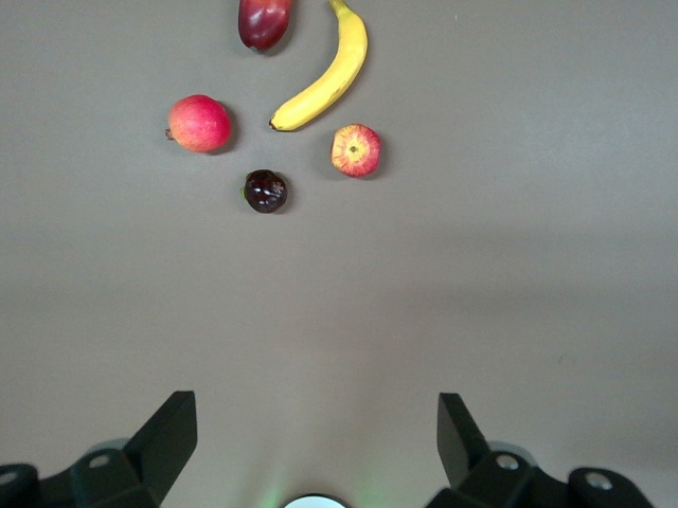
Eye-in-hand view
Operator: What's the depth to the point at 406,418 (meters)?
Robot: Estimated at 0.669m.
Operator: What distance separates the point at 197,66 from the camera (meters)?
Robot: Around 0.580m.
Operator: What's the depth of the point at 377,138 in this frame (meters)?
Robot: 0.538m or so.
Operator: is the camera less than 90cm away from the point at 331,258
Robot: Yes.
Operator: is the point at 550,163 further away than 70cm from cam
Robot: No.
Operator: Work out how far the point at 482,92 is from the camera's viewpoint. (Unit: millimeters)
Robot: About 569mm.
